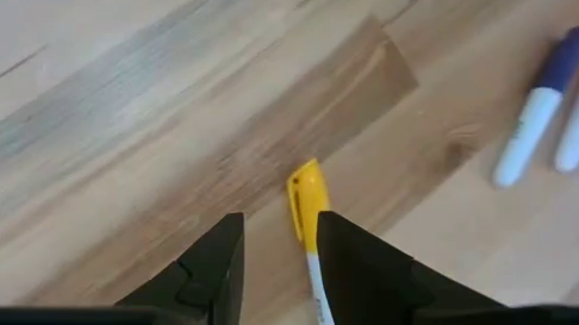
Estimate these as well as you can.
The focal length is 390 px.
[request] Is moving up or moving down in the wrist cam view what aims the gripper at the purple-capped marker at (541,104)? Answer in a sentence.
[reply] Judging by the wrist camera, the tool tip reaches alignment with the purple-capped marker at (541,104) by moving up.
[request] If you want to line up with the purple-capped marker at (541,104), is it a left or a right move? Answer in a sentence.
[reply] To line up with the purple-capped marker at (541,104), the gripper must shift right.
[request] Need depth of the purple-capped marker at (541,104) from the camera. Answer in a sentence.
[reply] Relative to the camera, the purple-capped marker at (541,104) sits at a depth of 181 millimetres.
